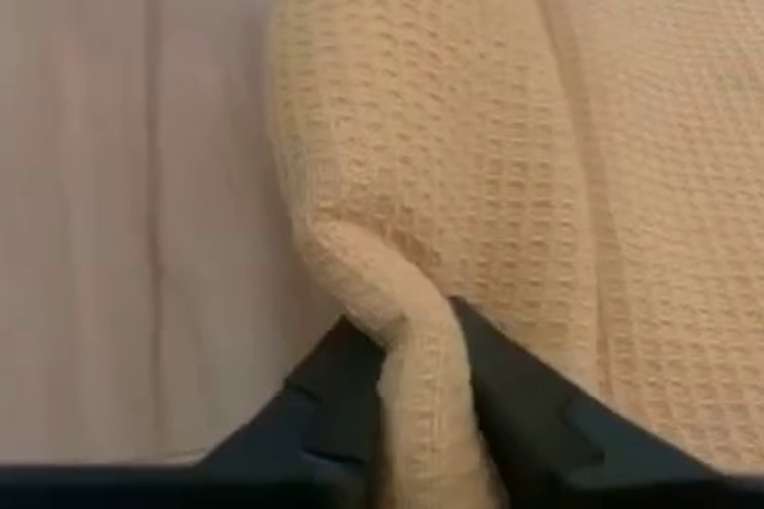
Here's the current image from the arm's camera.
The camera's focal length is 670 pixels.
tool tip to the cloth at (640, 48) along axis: 2.8 in
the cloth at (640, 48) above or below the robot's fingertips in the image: above
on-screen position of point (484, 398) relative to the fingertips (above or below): below
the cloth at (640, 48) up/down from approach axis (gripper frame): up 1.4 in
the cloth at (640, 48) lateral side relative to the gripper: right
